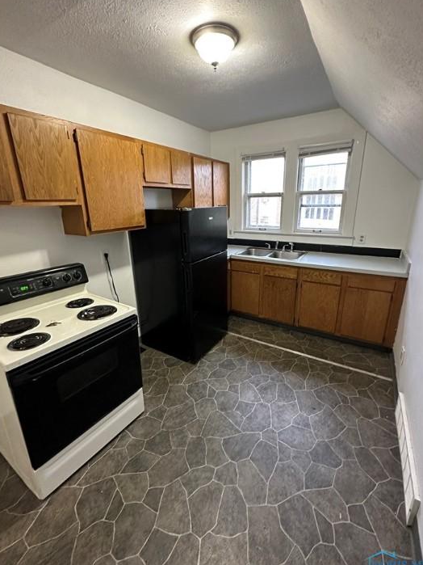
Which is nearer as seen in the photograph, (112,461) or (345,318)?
(112,461)

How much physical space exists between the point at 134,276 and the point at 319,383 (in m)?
2.12

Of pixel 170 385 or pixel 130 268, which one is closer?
pixel 170 385

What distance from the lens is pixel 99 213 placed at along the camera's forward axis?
1.89m

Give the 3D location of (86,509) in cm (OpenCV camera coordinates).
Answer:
(-68, 124, 140)

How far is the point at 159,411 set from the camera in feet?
6.59

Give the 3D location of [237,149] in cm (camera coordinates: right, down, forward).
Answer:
(37, -189, 344)

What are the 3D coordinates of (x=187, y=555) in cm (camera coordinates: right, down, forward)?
(-11, 129, 122)

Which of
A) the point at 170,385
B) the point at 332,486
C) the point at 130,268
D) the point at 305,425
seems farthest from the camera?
the point at 130,268

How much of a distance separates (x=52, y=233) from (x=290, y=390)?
93.6 inches

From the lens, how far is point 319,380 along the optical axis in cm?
229

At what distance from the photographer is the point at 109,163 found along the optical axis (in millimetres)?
1879

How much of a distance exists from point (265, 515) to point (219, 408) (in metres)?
0.74

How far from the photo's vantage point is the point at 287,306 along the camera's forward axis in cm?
303

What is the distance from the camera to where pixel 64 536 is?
4.25ft

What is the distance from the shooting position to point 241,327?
3242 millimetres

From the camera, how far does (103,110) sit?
2183mm

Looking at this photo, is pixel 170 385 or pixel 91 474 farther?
pixel 170 385

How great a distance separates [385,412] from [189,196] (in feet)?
9.03

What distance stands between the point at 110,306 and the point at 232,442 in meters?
1.28

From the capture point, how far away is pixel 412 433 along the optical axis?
4.91 feet

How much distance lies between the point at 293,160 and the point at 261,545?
3501 millimetres

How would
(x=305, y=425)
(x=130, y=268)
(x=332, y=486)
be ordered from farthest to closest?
(x=130, y=268) > (x=305, y=425) > (x=332, y=486)
